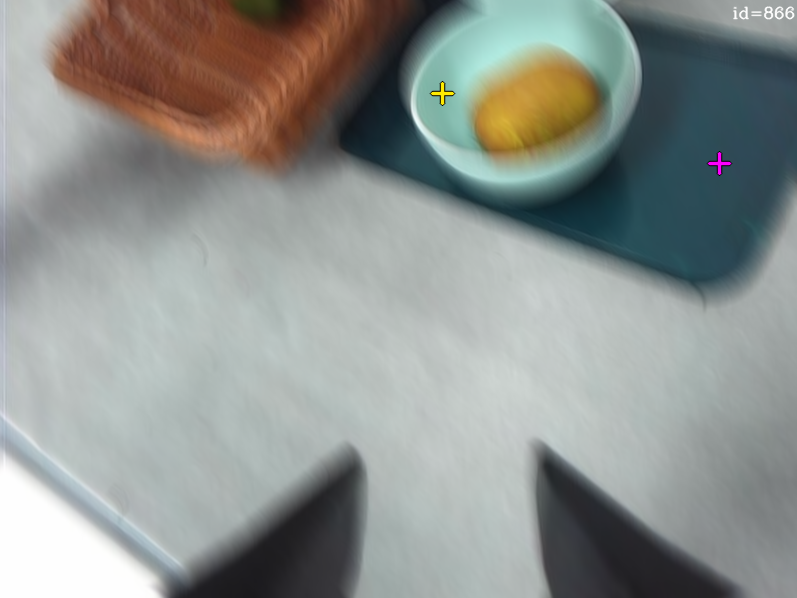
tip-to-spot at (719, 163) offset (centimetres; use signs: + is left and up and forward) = [-15.2, 3.2, 24.5]
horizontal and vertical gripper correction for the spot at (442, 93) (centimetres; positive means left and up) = [0.2, 6.8]
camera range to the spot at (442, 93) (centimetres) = 35.4
